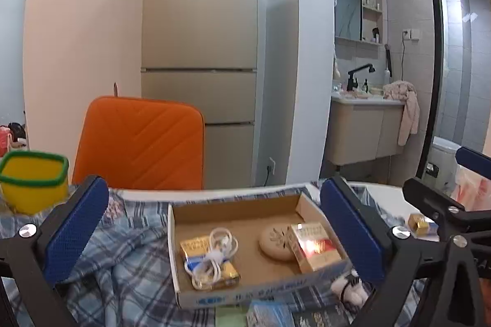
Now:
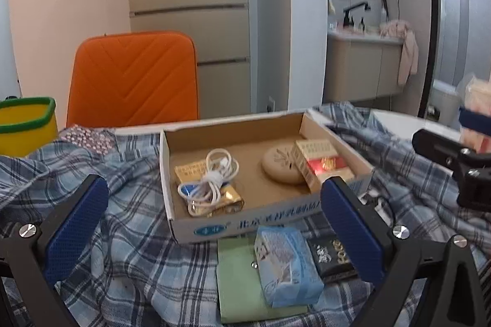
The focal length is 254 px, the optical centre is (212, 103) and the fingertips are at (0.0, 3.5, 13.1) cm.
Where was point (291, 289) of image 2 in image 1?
out of view
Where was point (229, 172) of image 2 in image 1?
[229, 250]
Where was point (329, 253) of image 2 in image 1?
[309, 324]
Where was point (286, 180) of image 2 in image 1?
[279, 258]
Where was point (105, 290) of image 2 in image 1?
out of view
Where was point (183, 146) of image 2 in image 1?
[188, 219]
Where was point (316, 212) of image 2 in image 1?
[303, 286]
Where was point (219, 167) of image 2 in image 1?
[221, 245]
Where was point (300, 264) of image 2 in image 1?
out of view
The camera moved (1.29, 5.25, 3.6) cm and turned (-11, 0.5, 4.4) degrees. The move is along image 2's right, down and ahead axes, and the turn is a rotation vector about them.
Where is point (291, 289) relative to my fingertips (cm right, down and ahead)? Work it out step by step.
In image 1: out of view, so can't triangulate
Depth: about 14.1 cm
Right of the camera: about 5.8 cm
Down from the camera: about 13.6 cm
Offset = (right, down, depth) - fingertips = (5.8, 13.6, 14.1) - (0.0, 3.5, 13.1) = (5.8, 10.1, 1.0) cm
Would closing now pinch that exact spot? no
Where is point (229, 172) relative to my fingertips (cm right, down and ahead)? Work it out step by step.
In image 1: (229, 250)
Lens distortion: too large to triangulate
Depth: about 29.6 cm
Right of the camera: about 2.1 cm
Down from the camera: about 8.3 cm
Offset = (right, down, depth) - fingertips = (2.1, 8.3, 29.6) - (0.0, 3.5, 13.1) = (2.1, 4.8, 16.5) cm
Would closing now pinch that exact spot? no
